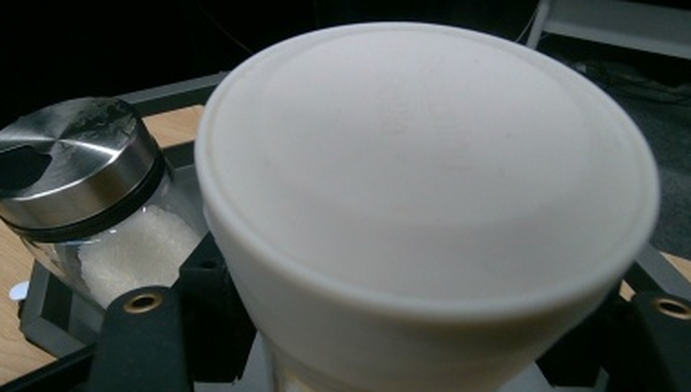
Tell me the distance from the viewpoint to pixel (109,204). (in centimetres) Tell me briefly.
The camera sees pixel (109,204) at a depth of 13.4 cm.
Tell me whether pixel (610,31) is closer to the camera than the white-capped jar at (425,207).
No.
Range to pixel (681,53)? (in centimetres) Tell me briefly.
Pixel (681,53) is at a depth of 134.7 cm.
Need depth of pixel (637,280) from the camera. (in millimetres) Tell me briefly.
Pixel (637,280) lies at roughly 153 mm from the camera.
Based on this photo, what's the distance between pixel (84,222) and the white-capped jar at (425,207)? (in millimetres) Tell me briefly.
The Euclidean distance from pixel (84,222) to the white-capped jar at (425,207) measures 127 mm.
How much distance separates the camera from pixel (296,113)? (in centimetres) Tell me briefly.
The distance from the camera to pixel (296,113) is 6.1 cm.
